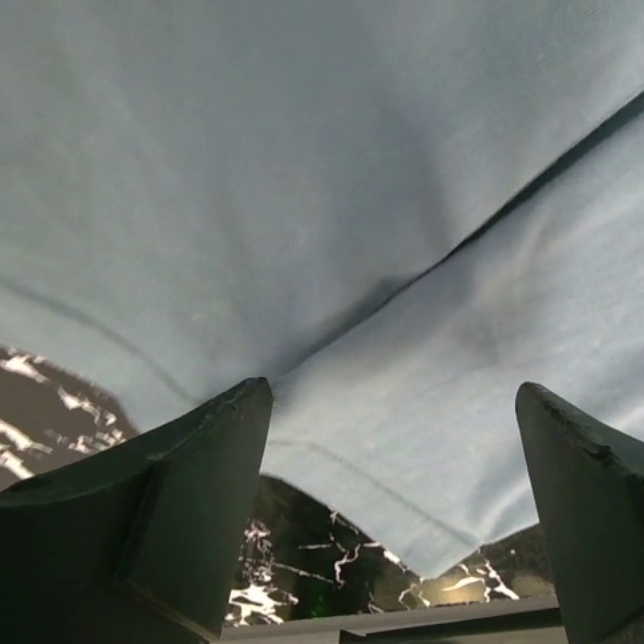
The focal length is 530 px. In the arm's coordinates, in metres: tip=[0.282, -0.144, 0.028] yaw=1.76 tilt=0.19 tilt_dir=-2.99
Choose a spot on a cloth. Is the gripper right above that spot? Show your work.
Cloth: pixel (439, 203)
Spot straight below the gripper: (394, 350)
Gap right in the image ≈ 0.012 m
Gap up in the image ≈ 0.050 m
Image right, in the arm's axes = (cos(yaw), sin(yaw)) = (cos(1.76), sin(1.76)) = (-0.188, 0.982)
Image up, in the arm's axes = (-sin(yaw), cos(yaw)) = (-0.982, -0.188)
Move = gap right × image right + gap up × image up = 0.012 × (-0.188, 0.982) + 0.050 × (-0.982, -0.188) = (-0.051, 0.002) m
Goal = tip + move = (0.282, -0.144) + (-0.051, 0.002) = (0.231, -0.142) m
Length of the move = √((-0.051)² + 0.002²) = 0.051 m
Lined up (within 0.02 m)? 0.051 ≥ 0.02, so no
